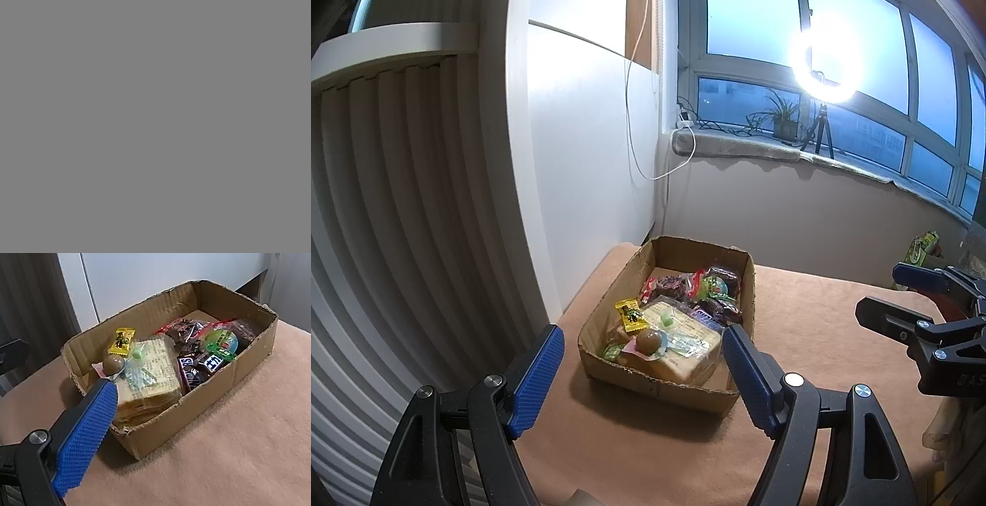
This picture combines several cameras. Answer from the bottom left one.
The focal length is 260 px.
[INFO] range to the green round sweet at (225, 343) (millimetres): 349
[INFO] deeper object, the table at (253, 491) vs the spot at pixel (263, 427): spot at pixel (263, 427)
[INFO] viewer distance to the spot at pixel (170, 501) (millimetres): 253
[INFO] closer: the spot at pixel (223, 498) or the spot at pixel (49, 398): spot at pixel (223, 498)
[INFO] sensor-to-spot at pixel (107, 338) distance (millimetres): 377
